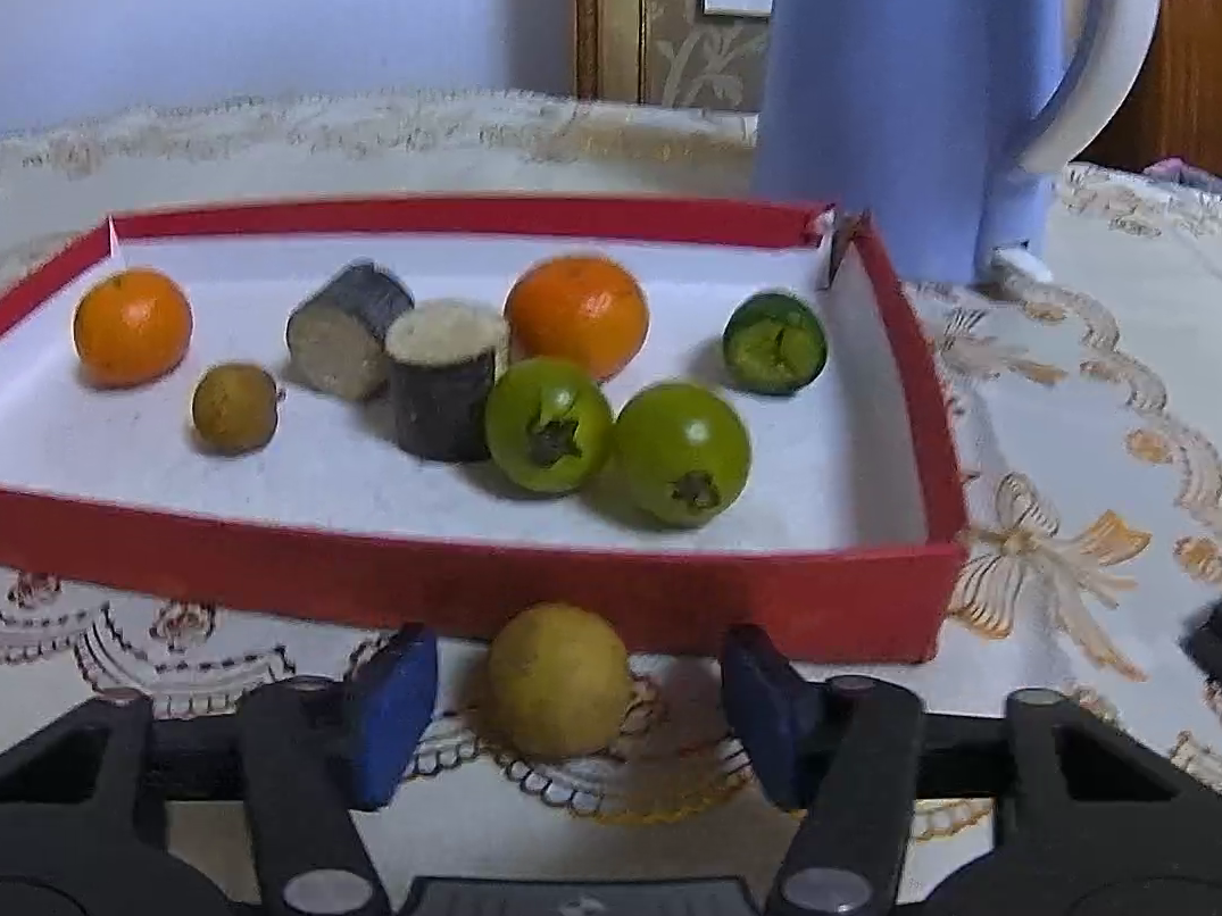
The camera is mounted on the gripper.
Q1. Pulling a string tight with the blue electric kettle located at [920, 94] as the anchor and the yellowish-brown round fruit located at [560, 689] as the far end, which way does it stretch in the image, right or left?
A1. left

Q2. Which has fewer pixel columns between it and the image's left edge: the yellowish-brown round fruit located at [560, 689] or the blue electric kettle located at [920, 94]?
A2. the yellowish-brown round fruit

